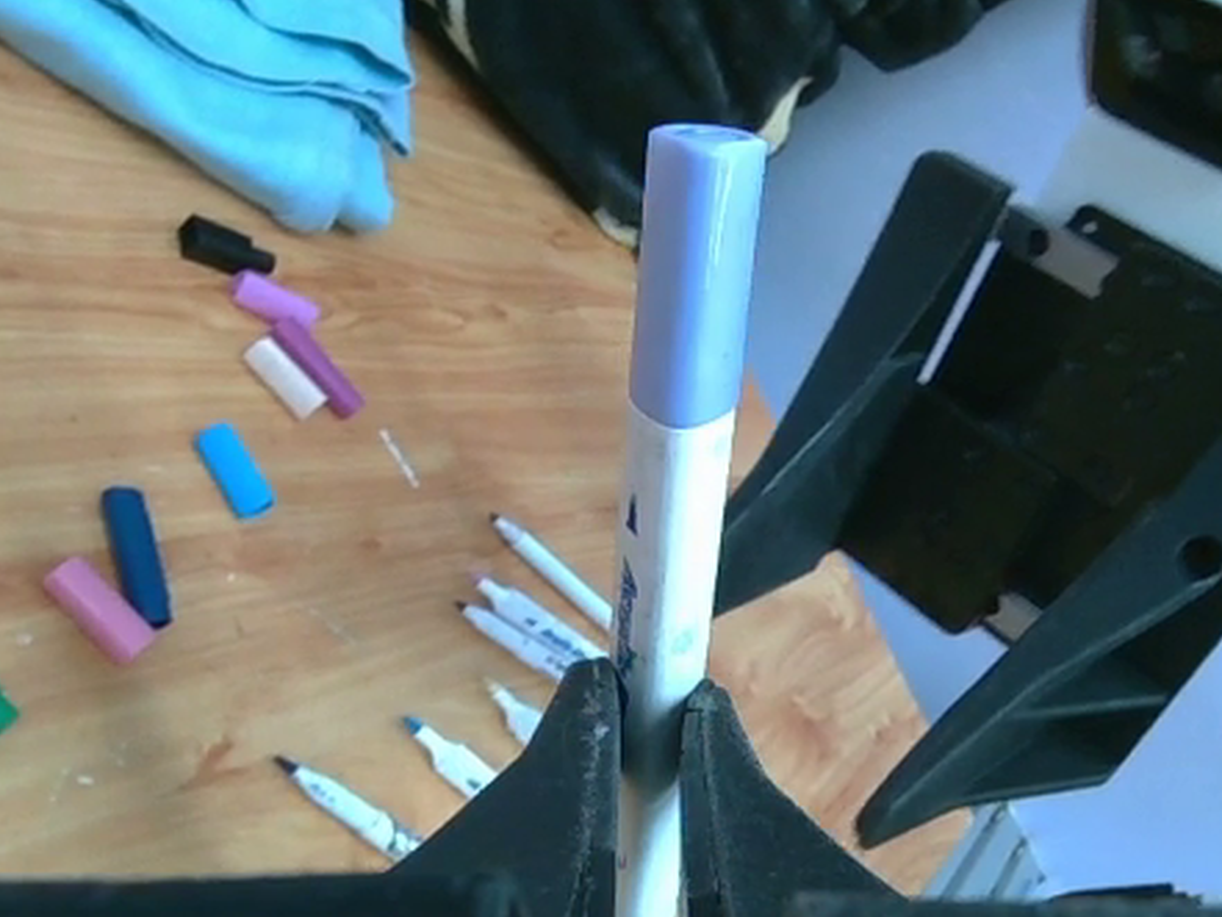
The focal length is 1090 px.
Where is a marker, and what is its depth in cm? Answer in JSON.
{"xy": [522, 541], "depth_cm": 45.5}
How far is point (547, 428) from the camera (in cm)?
52.2
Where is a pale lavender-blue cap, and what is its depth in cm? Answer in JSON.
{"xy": [707, 173], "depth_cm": 10.4}
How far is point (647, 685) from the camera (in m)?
0.136
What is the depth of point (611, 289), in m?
0.640
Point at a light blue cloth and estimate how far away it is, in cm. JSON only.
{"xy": [234, 23], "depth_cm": 41.3}
